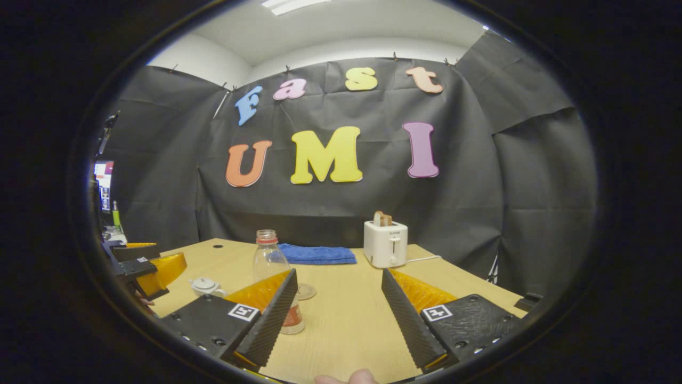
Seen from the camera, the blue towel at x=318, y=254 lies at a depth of 66 cm.
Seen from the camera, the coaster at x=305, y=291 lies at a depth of 39 cm.
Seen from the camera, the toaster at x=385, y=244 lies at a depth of 53 cm.
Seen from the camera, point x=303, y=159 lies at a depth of 84 cm.
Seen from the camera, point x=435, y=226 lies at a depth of 72 cm.
